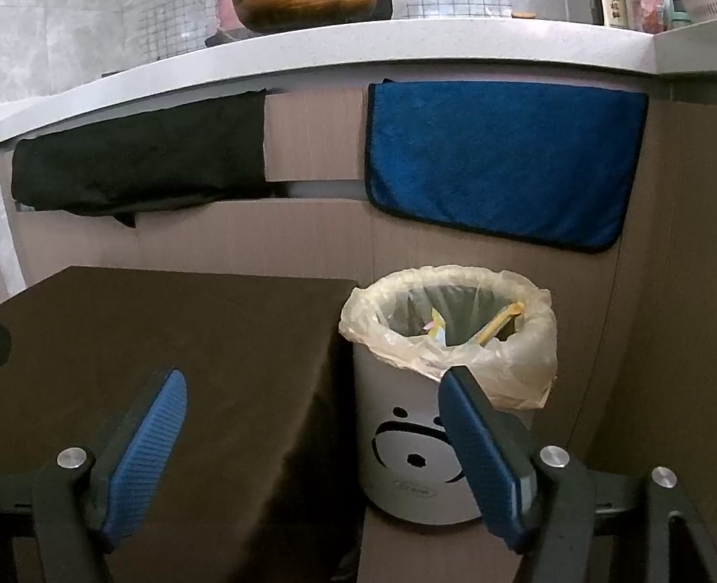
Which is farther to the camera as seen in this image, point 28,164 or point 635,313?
point 28,164

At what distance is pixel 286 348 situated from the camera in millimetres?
449

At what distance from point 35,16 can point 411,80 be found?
109.7 centimetres

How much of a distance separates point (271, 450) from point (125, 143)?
0.57 metres

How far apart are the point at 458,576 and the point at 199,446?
36.4 cm

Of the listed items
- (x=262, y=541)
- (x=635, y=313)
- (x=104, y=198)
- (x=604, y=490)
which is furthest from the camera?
(x=104, y=198)

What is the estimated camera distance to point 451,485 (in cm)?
43.9

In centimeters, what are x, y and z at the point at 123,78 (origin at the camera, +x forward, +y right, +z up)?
(54.1, -37.6, 34.6)

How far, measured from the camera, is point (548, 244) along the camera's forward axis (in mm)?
531

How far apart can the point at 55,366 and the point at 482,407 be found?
0.48 m

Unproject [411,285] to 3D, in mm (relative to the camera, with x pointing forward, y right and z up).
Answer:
(557, 71, 8)

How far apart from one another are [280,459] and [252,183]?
1.370 ft

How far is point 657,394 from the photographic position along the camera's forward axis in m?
0.45

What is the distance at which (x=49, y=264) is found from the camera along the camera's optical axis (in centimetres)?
80.8

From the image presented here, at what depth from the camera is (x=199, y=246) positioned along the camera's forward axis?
671mm

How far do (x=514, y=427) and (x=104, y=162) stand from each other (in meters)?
0.76

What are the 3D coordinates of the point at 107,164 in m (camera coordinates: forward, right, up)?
(0.618, -0.438, 0.220)

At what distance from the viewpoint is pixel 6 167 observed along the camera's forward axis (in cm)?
72.4

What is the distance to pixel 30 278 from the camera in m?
0.86

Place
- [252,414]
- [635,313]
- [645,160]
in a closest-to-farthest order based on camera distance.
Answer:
1. [252,414]
2. [645,160]
3. [635,313]

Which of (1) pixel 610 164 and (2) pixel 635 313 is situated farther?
(2) pixel 635 313

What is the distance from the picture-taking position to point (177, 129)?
57.1 centimetres

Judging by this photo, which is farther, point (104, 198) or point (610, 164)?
point (104, 198)
